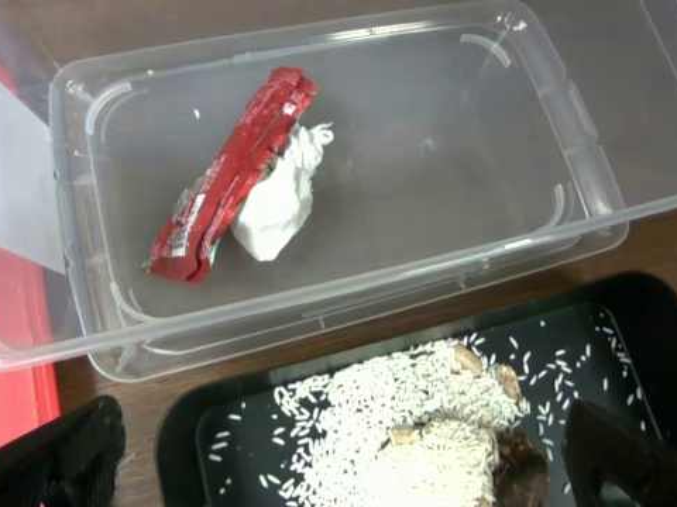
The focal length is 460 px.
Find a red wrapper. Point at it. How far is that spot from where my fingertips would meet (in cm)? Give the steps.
Where the fingertips would meet: at (341, 419), depth ≈ 9.5 cm
Red wrapper: at (179, 261), depth ≈ 21.2 cm
Forward = object depth - fingertip depth = 21.2 - 9.5 = 11.7 cm
Right of the fingertips ≈ -7.5 cm
Down from the fingertips ≈ -3.0 cm
Straight-line distance = sqrt(forward^2 + right^2 + down^2) = sqrt(11.7^2 + (-7.5)^2 + (-3.0)^2) = 14.2 cm
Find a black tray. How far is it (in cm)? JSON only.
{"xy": [624, 310], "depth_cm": 26.2}
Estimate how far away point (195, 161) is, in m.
0.263
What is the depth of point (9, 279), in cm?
16.4
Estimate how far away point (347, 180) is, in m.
0.273
